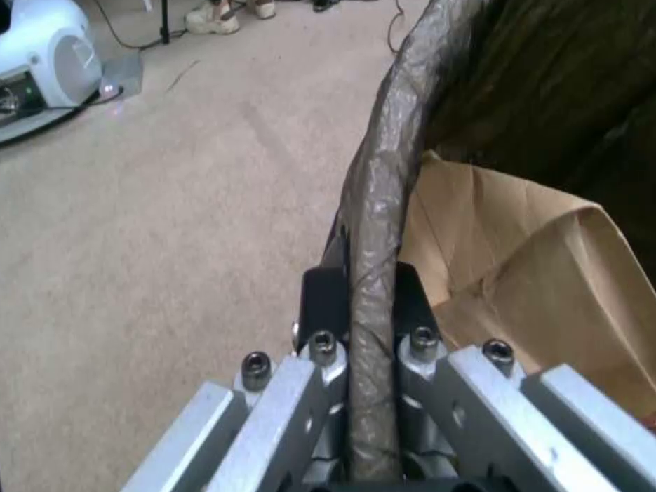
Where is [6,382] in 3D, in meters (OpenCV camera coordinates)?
(-0.593, 0.190, 0.619)

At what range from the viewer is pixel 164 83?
1293 mm

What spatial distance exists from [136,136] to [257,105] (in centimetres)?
39.2

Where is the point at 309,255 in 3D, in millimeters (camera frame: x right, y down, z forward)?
(-41, 14, 755)

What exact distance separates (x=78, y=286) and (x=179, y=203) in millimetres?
264

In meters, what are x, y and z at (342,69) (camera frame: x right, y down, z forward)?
(0.051, -0.489, 1.261)

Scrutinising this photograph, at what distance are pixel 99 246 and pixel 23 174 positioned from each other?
43.3 centimetres

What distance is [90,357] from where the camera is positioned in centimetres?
64.0

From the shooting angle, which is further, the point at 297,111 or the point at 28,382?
the point at 297,111

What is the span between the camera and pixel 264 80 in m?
1.252

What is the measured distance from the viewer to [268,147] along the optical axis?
1005mm

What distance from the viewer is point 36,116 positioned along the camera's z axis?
3.594ft

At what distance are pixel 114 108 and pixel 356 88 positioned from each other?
0.857m

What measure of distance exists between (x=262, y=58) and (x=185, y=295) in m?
0.907

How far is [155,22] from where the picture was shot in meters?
1.663

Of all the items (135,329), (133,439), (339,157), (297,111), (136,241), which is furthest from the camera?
(297,111)

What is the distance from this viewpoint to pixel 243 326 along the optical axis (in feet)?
2.164

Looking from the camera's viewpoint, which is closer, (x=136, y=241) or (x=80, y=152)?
(x=136, y=241)

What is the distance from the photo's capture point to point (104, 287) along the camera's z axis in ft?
2.420

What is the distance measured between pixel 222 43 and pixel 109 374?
47.25 inches

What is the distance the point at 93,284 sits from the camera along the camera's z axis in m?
0.742

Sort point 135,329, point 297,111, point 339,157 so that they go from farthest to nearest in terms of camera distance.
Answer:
point 297,111 → point 339,157 → point 135,329

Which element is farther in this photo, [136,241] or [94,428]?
[136,241]
